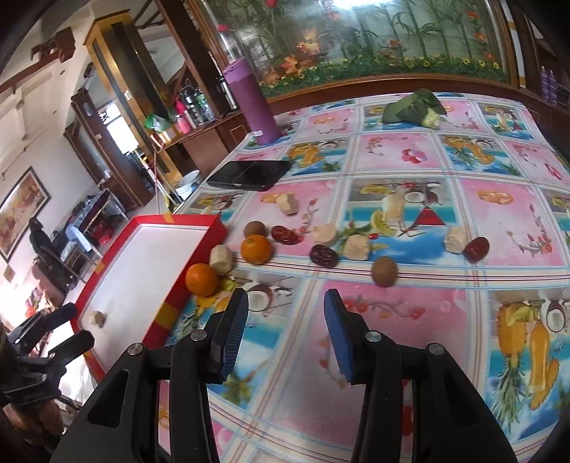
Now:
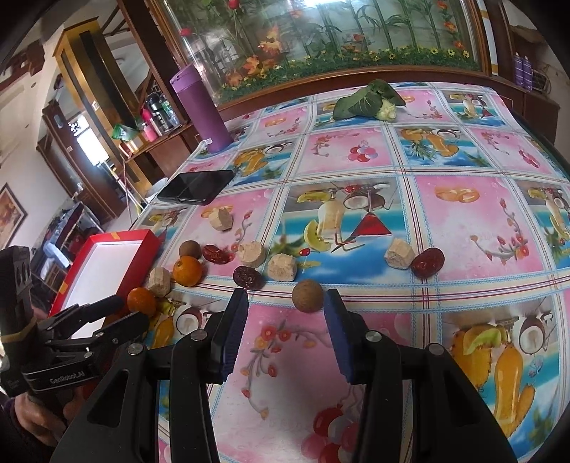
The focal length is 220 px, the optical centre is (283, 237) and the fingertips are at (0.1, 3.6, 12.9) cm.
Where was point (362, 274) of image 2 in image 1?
[425, 256]
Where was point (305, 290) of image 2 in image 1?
[385, 266]
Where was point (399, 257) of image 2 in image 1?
[457, 242]
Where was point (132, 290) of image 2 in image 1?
[191, 267]
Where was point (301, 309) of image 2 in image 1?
[379, 283]
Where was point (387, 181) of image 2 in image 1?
[438, 181]
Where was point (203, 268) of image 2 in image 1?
[272, 247]
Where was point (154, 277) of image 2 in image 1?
[218, 254]
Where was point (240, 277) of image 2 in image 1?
[318, 254]
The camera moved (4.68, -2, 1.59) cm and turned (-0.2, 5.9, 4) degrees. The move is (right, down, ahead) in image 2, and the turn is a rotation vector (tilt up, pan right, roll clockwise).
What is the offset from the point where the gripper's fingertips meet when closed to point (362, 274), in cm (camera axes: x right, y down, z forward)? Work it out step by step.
Same point in image 1: (425, 256)
Lens distortion: too large to triangulate
Depth ≈ 15.7 cm
Right of the camera ≈ 6.0 cm
Down from the camera ≈ 2.7 cm
Offset = (right, down, depth) − fingertips = (6.0, 2.7, 15.7) − (0.1, 3.6, 12.9) = (5.9, -0.9, 2.8) cm
Between the fingers? no
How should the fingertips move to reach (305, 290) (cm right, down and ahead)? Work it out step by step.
Same point in image 1: (385, 266)
Lens distortion: too large to triangulate
Depth ≈ 14.3 cm
Right of the camera = (x − centre x) × depth / focal length = (305 − 283) × 14.3 / 220 = 1.4 cm
Down from the camera = (y − centre y) × depth / focal length = (290 − 237) × 14.3 / 220 = 3.4 cm
Offset = (right, down, depth) − fingertips = (1.4, 3.4, 14.3) − (0.1, 3.6, 12.9) = (1.3, -0.2, 1.4) cm
Between the fingers? maybe
